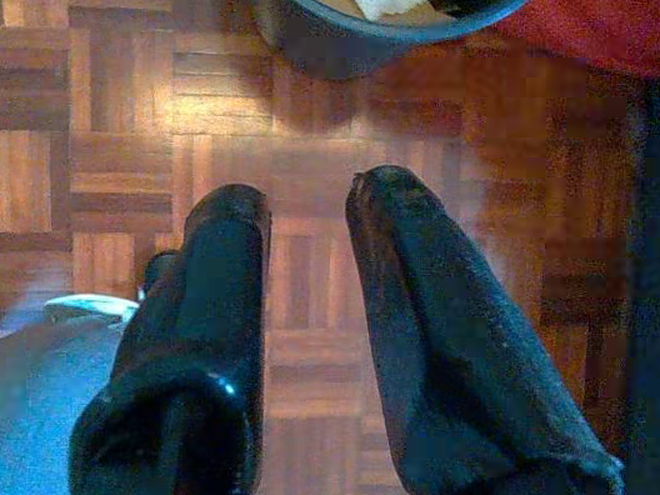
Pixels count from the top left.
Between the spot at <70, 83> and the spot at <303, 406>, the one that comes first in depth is the spot at <70, 83>.
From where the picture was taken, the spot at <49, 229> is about 60.8 cm away.
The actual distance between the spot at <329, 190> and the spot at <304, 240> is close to 7.2 cm.
